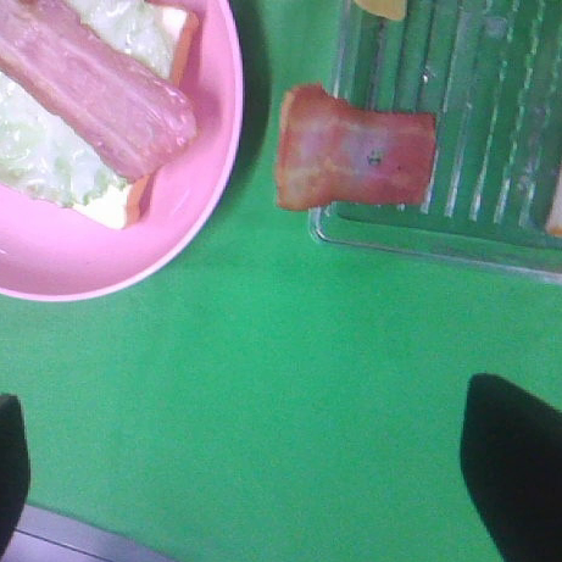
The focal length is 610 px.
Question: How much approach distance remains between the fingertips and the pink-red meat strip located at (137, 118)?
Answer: 7.6 inches forward.

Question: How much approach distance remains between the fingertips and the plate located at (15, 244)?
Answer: 8.8 inches forward.

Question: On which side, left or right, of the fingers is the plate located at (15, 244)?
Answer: Easy: left.

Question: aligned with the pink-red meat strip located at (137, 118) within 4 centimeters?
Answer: No

